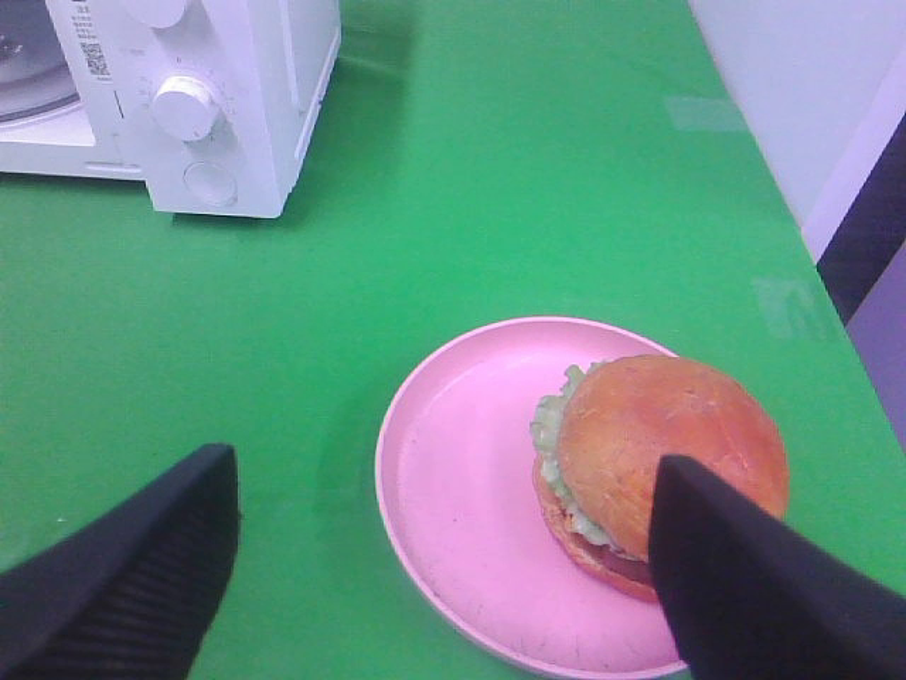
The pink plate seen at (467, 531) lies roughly 0.263 m from the fingertips.
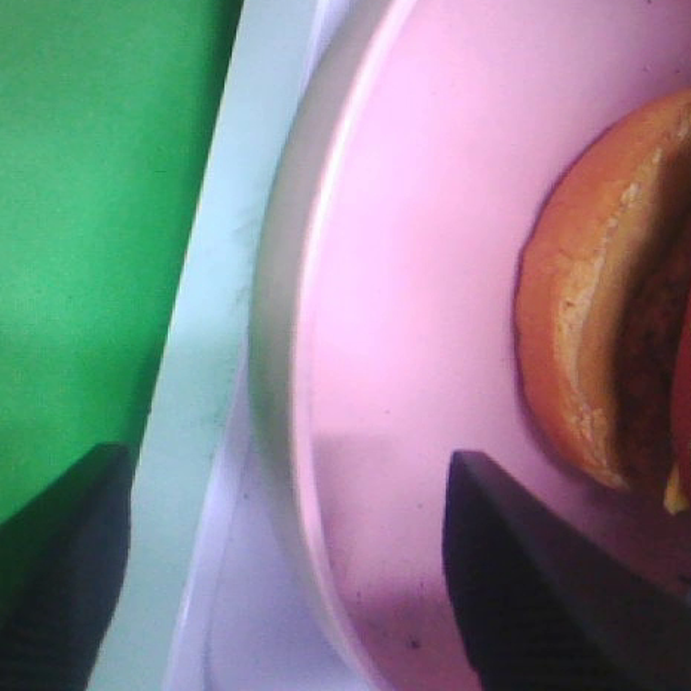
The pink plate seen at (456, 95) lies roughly 0.091 m from the fingertips.
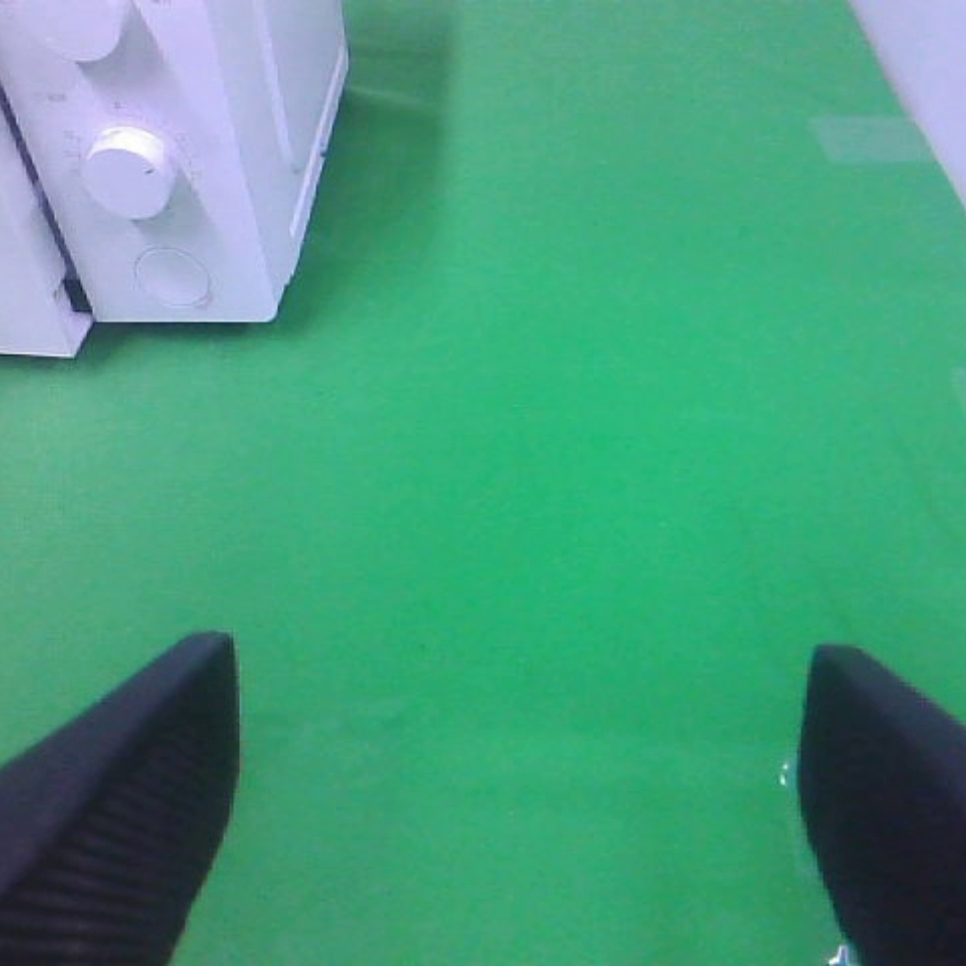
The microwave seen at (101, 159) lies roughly 0.387 m from the fingertips.
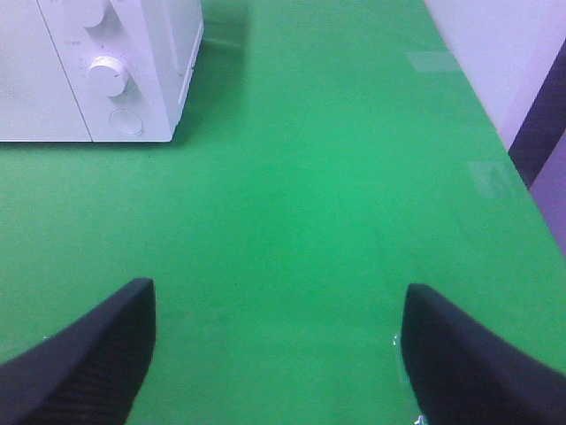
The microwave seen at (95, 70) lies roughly 0.386 m from the fingertips.
